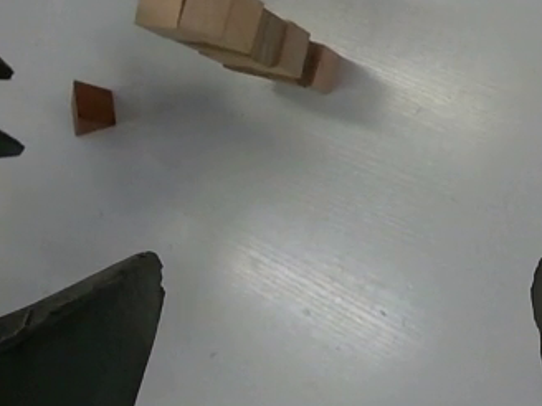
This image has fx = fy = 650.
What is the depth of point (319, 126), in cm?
46.1
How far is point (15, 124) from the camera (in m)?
0.557
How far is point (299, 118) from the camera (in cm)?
46.7
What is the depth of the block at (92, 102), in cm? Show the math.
Real span: about 3.6 cm
Opposite edges: (90, 84), (95, 130)
Apparent span = sqrt((95 - 90)^2 + (130 - 84)^2) = 46 px
Distance from the camera = focal length * real span / apparent span = 650 * 3.6 / 46 = 50.9 cm
